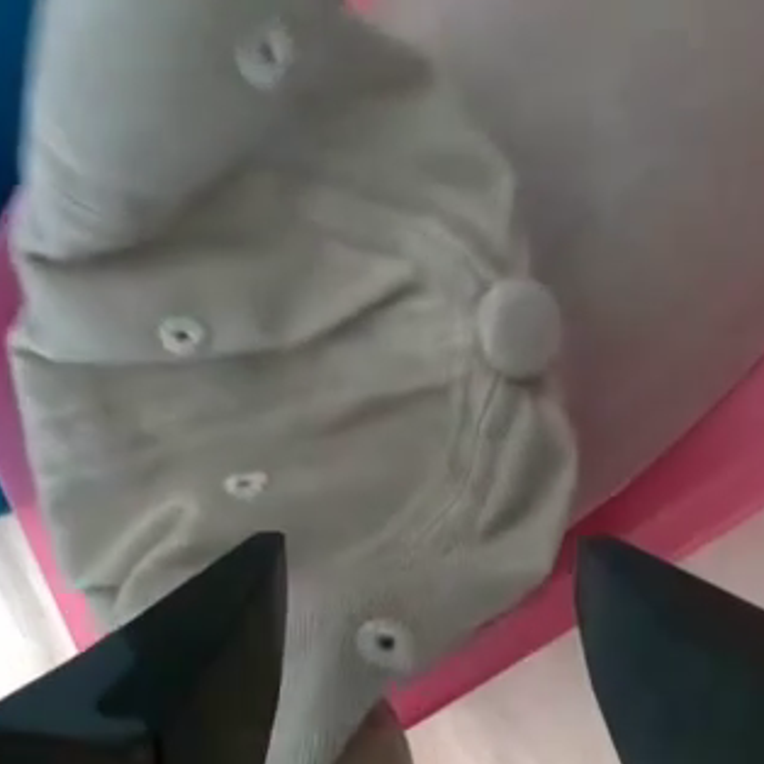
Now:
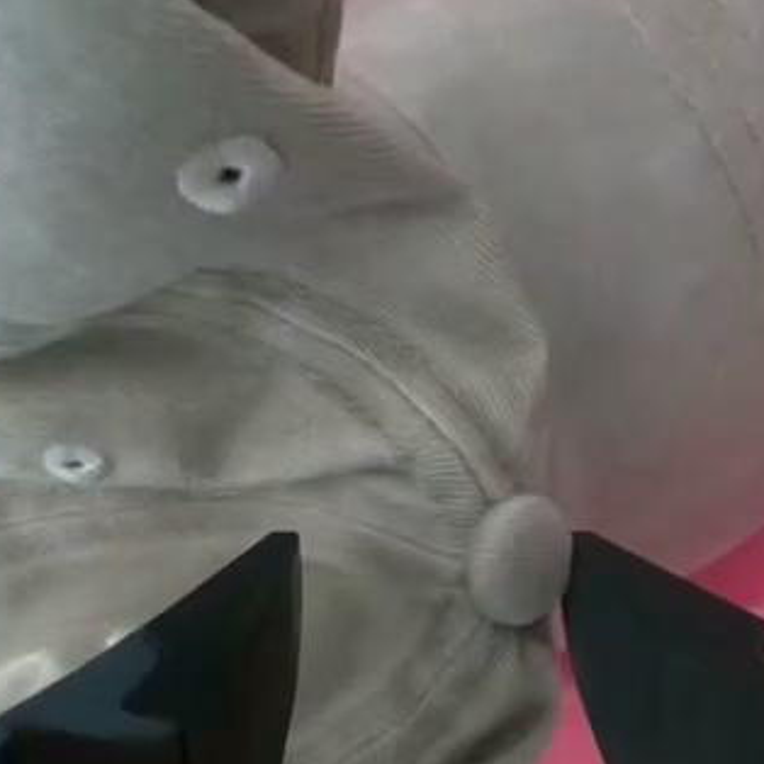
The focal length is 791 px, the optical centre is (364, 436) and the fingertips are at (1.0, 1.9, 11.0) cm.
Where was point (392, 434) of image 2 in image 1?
[409, 254]
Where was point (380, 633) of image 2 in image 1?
[431, 435]
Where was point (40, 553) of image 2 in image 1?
[158, 440]
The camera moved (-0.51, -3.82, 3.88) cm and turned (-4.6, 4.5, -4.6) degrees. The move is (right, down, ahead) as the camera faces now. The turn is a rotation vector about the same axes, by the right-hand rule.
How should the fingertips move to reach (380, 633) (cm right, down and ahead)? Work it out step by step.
Same point in image 1: (431, 435)
Lens distortion: small
With the camera's turn undone = (431, 435) rotated by (4.6, -4.5, 4.6) degrees = (371, 374)
Parallax in y = 374 - 633 = -259 px
Pixels from centre = 374 - 436 = -62 px
Depth = (focal length · move down - pixels from centre · move ahead) / parallax = (791 · (-3.82) - (-62) · 3.88) / (-259) = (-3021.62 - (-240.56)) / (-259) = -2781.06 / (-259) = 10.7 cm
Right of the camera = (x - centre x) · depth / focal length = (380 - 364) · 10.7 / 791 = 0.2 cm
Down from the camera = (y - centre y) · depth / focal length = (633 - 436) · 10.7 / 791 = 2.7 cm
From the fingertips = (right, down, depth) - fingertips = (0.2, 2.7, 10.7) - (1.0, 1.9, 11.0) = (-0.8, 0.8, -0.3) cm
Between the fingers? yes
